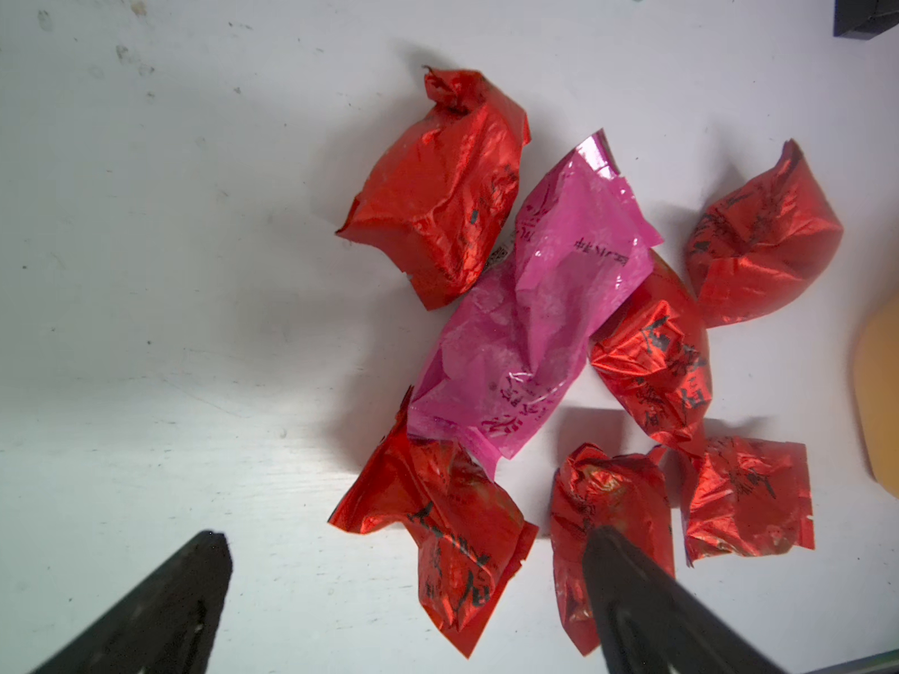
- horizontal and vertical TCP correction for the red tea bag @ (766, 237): 0.163 meters right, then 0.047 meters up.
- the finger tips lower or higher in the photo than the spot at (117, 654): Higher.
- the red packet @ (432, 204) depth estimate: 0.128 meters.
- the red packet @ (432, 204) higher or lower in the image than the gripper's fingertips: Higher.
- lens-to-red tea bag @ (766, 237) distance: 0.173 meters.
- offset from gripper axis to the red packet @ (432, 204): 0.007 meters right, then 0.067 meters up.
